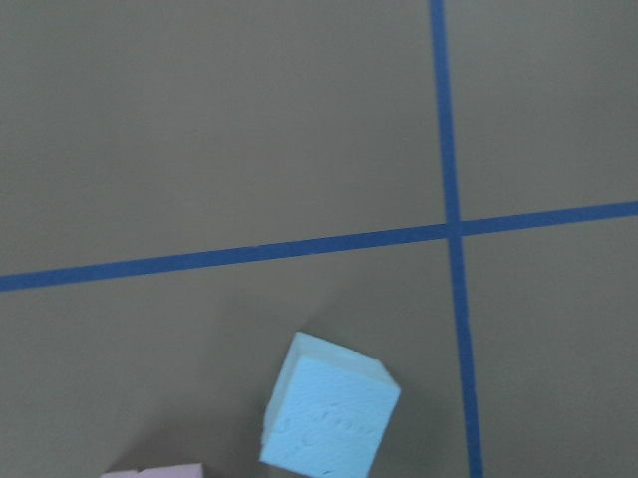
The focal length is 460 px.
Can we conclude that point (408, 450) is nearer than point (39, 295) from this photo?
No

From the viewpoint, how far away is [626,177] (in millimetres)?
322

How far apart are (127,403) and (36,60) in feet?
0.73

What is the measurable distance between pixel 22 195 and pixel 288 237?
0.17 metres

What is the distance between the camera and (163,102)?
0.29m

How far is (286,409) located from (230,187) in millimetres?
141

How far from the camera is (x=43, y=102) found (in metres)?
0.29

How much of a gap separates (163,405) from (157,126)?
180 mm

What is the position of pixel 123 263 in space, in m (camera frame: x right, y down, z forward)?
(-0.125, 0.014, 0.295)

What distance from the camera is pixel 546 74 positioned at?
31.5 cm

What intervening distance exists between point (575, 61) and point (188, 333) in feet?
1.04

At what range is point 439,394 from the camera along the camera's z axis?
0.32 m

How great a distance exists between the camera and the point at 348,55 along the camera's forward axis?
30.2 centimetres

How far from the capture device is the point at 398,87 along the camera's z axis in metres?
0.31

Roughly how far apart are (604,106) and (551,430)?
0.23 meters

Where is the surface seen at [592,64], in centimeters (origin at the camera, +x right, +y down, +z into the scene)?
(18.8, -12.2, 31.7)

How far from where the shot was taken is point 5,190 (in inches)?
11.31

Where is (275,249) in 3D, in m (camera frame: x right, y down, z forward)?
(-0.028, 0.006, 0.303)

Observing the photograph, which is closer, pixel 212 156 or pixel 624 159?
pixel 212 156

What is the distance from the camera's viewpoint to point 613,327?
1.066 ft
